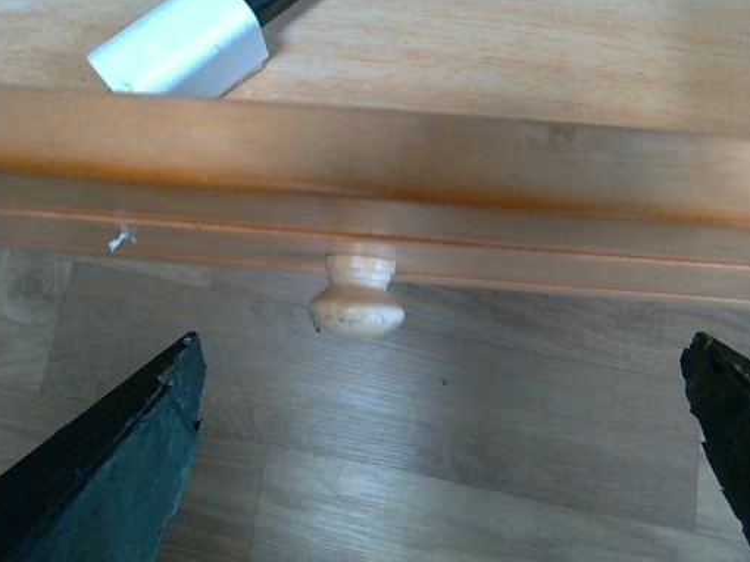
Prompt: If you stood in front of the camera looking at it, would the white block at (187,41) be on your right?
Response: yes

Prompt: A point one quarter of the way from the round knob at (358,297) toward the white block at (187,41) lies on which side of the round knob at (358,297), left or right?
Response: left

